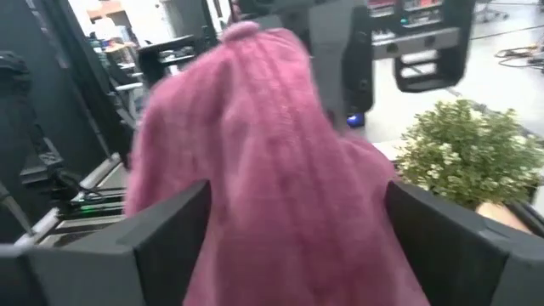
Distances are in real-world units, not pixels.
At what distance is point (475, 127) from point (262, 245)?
38.3 cm

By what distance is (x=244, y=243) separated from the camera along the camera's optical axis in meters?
0.097

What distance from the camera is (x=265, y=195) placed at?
0.095m

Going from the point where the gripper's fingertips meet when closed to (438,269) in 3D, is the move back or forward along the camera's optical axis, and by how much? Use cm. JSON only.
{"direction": "back", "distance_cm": 3.1}

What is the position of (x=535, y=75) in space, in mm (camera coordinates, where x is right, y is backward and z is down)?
(2689, -2775, -771)

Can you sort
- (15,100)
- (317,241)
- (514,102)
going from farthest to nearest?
(514,102)
(15,100)
(317,241)

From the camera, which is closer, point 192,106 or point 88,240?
point 88,240

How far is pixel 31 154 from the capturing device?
2.132ft

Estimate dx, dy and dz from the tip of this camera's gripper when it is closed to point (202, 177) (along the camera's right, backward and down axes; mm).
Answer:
(-38, -3, -8)

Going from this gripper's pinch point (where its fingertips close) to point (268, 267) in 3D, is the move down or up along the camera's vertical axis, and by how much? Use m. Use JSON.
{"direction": "down", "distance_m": 0.022}

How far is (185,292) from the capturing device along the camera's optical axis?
8.8 centimetres

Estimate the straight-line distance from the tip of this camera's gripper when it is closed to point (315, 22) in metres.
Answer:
0.096

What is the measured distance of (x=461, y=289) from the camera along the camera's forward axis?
70 millimetres

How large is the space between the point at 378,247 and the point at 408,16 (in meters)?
0.138

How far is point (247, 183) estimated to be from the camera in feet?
0.317

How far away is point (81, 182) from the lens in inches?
29.33

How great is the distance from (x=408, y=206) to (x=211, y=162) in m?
0.073

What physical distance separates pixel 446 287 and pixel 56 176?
2.718ft

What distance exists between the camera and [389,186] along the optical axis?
0.345 feet

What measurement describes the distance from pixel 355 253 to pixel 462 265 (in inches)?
1.28

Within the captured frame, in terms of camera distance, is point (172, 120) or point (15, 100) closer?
point (172, 120)

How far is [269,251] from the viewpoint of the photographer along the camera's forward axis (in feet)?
0.313

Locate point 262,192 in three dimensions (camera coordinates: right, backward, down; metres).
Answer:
(-0.003, -0.095, 0.014)

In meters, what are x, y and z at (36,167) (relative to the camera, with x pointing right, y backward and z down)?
(-0.561, -0.653, 0.040)

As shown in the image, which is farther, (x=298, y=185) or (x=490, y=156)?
(x=490, y=156)

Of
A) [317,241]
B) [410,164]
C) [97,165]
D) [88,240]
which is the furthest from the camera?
[97,165]

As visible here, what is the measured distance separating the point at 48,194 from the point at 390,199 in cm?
85.3
